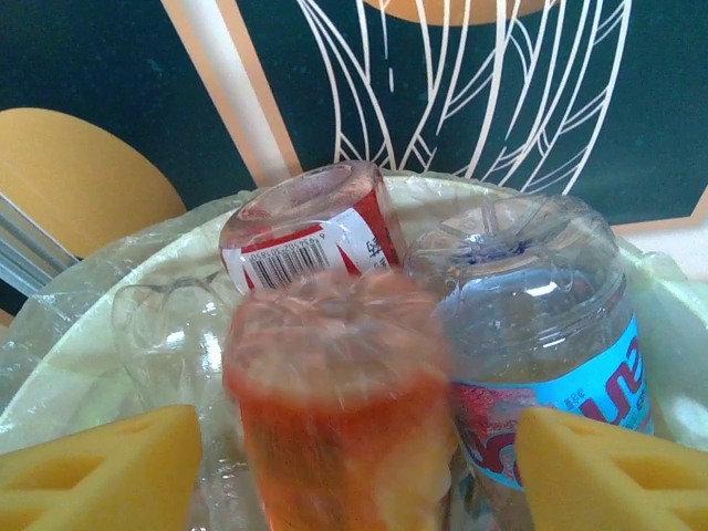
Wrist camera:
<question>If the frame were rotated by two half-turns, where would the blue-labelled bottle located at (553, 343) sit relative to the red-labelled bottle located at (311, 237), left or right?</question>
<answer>right</answer>
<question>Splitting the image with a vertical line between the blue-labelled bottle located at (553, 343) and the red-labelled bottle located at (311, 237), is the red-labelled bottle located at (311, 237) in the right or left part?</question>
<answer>left</answer>
